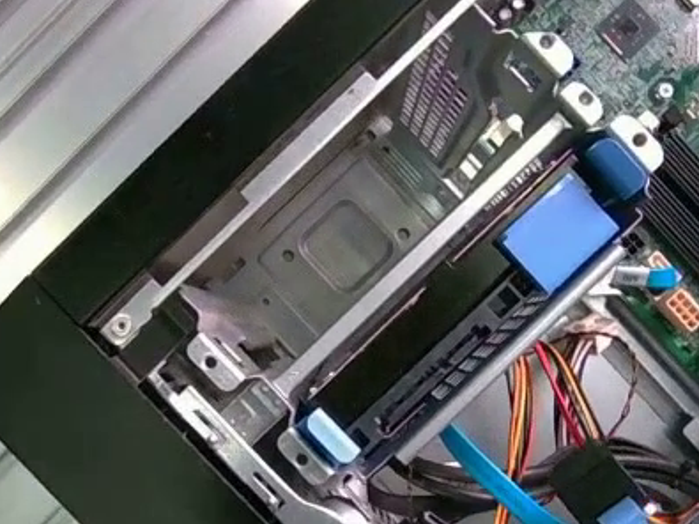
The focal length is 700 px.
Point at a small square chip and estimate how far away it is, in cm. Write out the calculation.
Position in the image: (627, 29)
Edges: (611, 46), (645, 12)
Span in pixels = sqrt((645 - 611)^2 + (46 - 12)^2) = 48 px
Real span: about 2.2 cm
Distance = focal length * real span / span in pixels = 700 * 2.2 / 48 = 32.1 cm
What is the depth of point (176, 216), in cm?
17.4
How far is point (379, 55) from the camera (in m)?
0.17
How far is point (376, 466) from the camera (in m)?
0.20
